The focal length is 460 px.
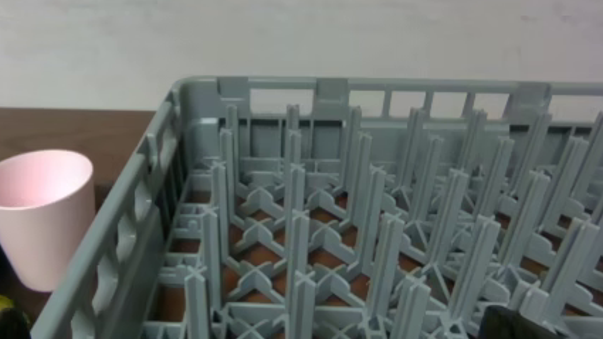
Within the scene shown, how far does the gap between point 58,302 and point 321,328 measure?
0.533 feet

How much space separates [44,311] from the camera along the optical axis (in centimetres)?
17.8

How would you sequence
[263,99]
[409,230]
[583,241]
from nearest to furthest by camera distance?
[583,241] < [409,230] < [263,99]

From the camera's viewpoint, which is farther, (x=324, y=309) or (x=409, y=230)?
(x=409, y=230)

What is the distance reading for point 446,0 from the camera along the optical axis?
1.805 ft

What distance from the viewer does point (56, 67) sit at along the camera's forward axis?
1.884 feet

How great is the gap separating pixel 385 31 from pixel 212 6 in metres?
0.209

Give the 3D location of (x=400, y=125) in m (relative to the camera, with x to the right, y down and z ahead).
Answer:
(0.093, -0.042, 0.456)

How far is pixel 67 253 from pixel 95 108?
367 mm

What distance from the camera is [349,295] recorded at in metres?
0.315

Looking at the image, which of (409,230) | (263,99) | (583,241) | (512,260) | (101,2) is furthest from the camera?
(101,2)

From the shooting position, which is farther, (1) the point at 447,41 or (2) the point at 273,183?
(1) the point at 447,41

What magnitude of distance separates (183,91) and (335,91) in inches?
5.47

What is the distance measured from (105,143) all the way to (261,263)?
27.8 cm

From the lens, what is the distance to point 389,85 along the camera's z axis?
0.428m

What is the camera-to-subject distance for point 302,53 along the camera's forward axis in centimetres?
57.5

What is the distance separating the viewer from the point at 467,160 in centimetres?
43.2

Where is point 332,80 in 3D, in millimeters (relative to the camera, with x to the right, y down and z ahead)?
(27, -81, 429)

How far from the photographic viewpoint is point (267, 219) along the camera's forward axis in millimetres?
400

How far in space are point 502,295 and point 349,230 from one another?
12.3 centimetres

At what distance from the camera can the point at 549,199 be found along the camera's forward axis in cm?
39.8

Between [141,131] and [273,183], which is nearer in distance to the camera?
[273,183]

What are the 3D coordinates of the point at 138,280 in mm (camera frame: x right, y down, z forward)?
(-100, 68, 272)
